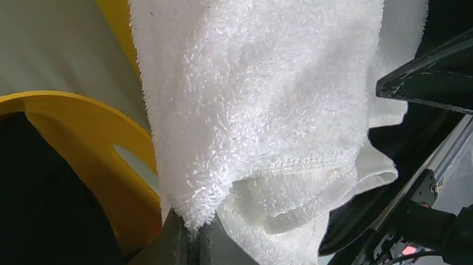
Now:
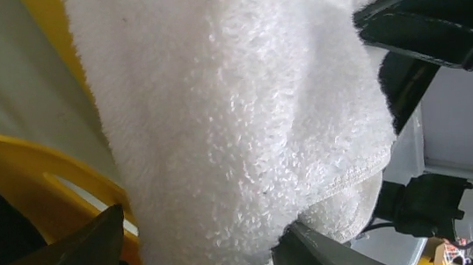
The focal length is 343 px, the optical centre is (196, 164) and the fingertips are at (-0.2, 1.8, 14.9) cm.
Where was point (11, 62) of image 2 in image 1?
[92, 67]
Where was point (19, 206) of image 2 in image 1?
[85, 181]
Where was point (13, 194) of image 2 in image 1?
[82, 169]
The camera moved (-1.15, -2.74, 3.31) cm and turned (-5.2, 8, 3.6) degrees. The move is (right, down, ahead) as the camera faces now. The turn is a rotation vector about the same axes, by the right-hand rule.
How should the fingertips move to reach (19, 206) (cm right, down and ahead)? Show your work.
In image 1: (85, 181)
Lens distortion: small
With the camera's turn undone = (85, 181) rotated by (5.2, -8, -3.6) degrees = (30, 159)
Disparity in y = 159 − 206 = -47 px
Pixels from centre = 159 − 164 = -5 px
Depth = (focal length × move down − pixels from centre × move ahead) ÷ disparity = (343 × (-2.74) − (-5) × 3.31) ÷ (-47) = (-939.82 − (-16.55)) ÷ (-47) = -923.27 ÷ (-47) = 19.6 cm
Right of the camera = (x − centre x) × depth ÷ focal length = (19 − 196) × 19.6 ÷ 343 = -10.1 cm
Down from the camera = (y − centre y) × depth ÷ focal length = (206 − 164) × 19.6 ÷ 343 = 2.4 cm
Offset = (right, down, depth) − fingertips = (-10.1, 2.4, 19.6) − (-0.2, 1.8, 14.9) = (-9.9, 0.6, 4.7) cm
Would the fingertips close on that exact spot? no
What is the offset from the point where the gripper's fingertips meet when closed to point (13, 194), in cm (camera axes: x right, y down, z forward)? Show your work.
In image 1: (82, 169)
Lens distortion: small
With the camera's turn undone = (82, 169) rotated by (5.2, -8, -3.6) degrees = (25, 146)
Disparity in y = 146 − 194 = -48 px
Pixels from centre = 146 − 164 = -18 px
Depth = (focal length × move down − pixels from centre × move ahead) ÷ disparity = (343 × (-2.74) − (-18) × 3.31) ÷ (-48) = (-939.82 − (-59.58)) ÷ (-48) = -880.24 ÷ (-48) = 18.3 cm
Right of the camera = (x − centre x) × depth ÷ focal length = (13 − 196) × 18.3 ÷ 343 = -9.8 cm
Down from the camera = (y − centre y) × depth ÷ focal length = (194 − 164) × 18.3 ÷ 343 = 1.6 cm
Offset = (right, down, depth) − fingertips = (-9.8, 1.6, 18.3) − (-0.2, 1.8, 14.9) = (-9.6, -0.2, 3.4) cm
Would the fingertips close on that exact spot? no
